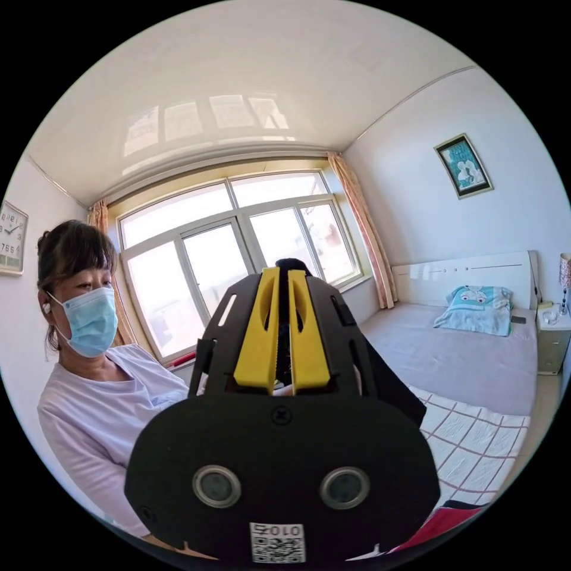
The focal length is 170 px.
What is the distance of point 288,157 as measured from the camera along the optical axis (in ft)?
5.255

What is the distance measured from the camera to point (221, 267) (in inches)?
63.14

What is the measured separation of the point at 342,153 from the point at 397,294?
2.103m

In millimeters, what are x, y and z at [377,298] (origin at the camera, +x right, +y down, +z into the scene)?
(1169, 88, 1957)

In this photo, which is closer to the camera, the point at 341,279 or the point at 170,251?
the point at 170,251

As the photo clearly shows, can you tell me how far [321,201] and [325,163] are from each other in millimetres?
611

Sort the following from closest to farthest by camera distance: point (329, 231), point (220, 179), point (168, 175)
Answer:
point (168, 175) → point (220, 179) → point (329, 231)

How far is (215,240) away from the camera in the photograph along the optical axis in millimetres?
1588

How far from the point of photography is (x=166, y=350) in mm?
1394

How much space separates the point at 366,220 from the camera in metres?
1.780

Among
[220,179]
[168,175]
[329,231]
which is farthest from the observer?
[329,231]

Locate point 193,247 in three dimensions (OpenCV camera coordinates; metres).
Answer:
(-0.940, -0.449, 1.515)

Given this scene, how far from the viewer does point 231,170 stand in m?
1.471

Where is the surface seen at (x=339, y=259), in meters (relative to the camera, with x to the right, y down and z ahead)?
(0.706, -0.430, 2.100)

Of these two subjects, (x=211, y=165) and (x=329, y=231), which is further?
(x=329, y=231)

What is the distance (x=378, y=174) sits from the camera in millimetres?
1539

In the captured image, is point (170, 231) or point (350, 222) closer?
point (170, 231)

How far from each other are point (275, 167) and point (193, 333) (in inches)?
82.60

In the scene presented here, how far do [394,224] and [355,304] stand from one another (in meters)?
1.088

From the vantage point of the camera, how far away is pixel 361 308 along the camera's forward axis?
6.113 feet

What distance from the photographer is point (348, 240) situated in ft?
6.876

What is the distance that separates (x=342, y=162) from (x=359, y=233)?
3.309 feet

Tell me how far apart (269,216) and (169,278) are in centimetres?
125.8
